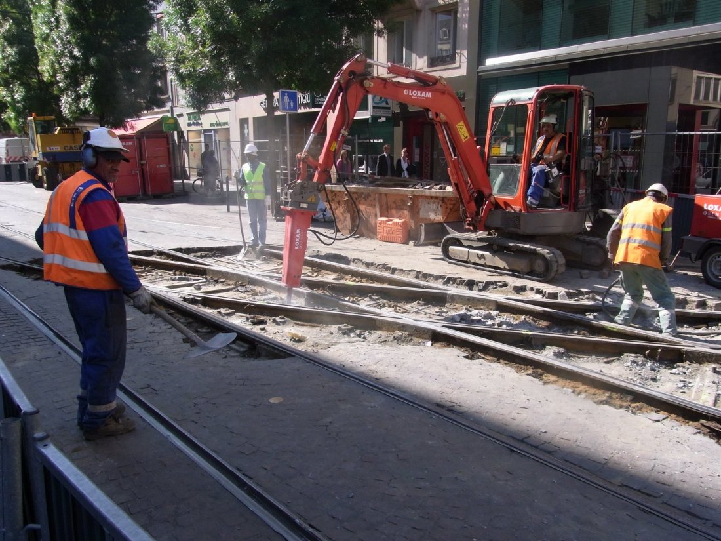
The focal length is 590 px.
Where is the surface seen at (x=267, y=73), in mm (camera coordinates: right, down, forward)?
(-2731, -5790, 17406)

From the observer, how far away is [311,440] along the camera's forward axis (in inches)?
174

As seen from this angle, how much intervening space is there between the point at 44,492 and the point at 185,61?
18.3 meters

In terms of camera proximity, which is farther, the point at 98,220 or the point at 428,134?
the point at 428,134

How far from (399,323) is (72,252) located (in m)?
4.03

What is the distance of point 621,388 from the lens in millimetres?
5297

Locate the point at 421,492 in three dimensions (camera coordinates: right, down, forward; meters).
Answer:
(0.39, 1.41, 3.77)

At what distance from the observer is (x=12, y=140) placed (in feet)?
129

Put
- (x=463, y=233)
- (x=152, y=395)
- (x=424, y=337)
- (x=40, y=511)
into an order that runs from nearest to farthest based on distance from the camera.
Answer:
(x=40, y=511) → (x=152, y=395) → (x=424, y=337) → (x=463, y=233)

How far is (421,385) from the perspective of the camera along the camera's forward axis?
5500 millimetres

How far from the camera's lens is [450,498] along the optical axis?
3707 mm

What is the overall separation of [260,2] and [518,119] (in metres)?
10.0

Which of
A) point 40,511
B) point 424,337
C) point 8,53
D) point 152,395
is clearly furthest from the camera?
point 8,53

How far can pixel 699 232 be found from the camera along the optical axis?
9.98 meters

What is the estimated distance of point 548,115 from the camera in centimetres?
1036

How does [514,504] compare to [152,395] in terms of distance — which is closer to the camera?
[514,504]

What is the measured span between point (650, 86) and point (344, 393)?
43.2ft

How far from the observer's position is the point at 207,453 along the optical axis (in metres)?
4.15

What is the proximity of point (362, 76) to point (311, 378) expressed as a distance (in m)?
5.20

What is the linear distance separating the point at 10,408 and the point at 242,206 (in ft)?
66.8

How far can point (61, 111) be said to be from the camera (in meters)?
30.0

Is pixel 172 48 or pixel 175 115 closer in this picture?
pixel 172 48

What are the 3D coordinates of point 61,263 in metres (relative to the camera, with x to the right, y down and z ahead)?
(-2.06, -0.05, 4.07)
